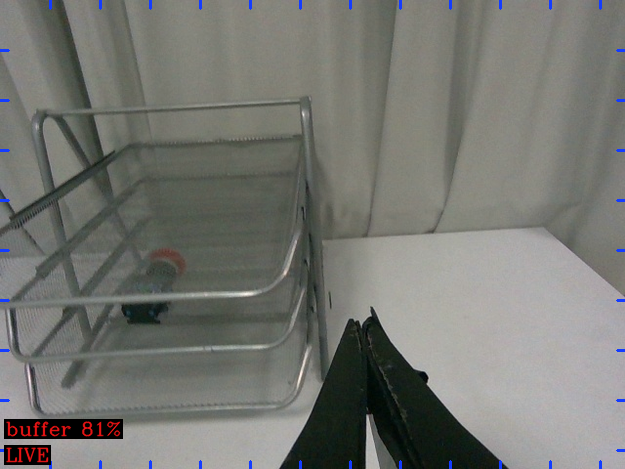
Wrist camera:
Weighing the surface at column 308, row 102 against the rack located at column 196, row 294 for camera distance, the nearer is the rack located at column 196, row 294.
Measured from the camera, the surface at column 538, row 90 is 531mm away.
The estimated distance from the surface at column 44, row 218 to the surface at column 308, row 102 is 289mm.
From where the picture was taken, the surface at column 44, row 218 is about 387mm away.
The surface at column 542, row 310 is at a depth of 497mm.
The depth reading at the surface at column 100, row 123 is 522mm.
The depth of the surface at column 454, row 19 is 482mm.
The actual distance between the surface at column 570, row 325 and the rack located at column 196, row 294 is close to 446mm.
